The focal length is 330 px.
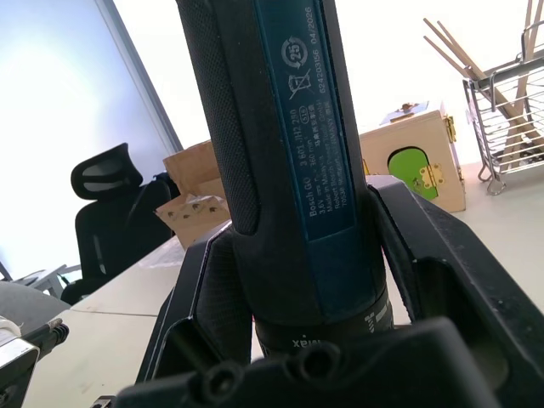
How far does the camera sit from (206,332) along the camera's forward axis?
0.064 m

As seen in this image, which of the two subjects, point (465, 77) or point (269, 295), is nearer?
point (269, 295)

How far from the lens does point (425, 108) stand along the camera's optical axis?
0.394 meters

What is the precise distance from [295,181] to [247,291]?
1.24 inches

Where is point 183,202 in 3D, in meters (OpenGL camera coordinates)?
(-0.163, -0.001, -0.604)

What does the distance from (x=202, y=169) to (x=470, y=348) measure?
63.5 centimetres

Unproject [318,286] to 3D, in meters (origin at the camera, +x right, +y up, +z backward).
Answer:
(0.010, -0.019, -0.074)

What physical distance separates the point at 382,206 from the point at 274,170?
0.025 m

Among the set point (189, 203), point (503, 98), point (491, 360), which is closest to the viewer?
point (491, 360)

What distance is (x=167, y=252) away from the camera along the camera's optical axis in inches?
23.80

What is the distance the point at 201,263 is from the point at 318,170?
3.3 cm

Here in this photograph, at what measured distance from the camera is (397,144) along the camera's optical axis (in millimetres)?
402

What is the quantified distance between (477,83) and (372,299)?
38.7 centimetres

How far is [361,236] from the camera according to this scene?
0.076 meters

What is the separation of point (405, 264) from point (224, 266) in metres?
0.041

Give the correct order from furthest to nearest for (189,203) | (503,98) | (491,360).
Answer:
(189,203), (503,98), (491,360)

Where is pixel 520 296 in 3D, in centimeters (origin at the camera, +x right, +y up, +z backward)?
(4.8, -1.8, -6.4)

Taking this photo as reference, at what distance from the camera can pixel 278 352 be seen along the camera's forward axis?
0.272 feet

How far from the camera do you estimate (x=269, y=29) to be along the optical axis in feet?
0.205

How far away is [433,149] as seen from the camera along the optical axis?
39.0cm

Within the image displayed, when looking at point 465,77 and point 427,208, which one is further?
point 465,77

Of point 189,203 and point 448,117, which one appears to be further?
point 189,203

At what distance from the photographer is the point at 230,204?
0.252ft
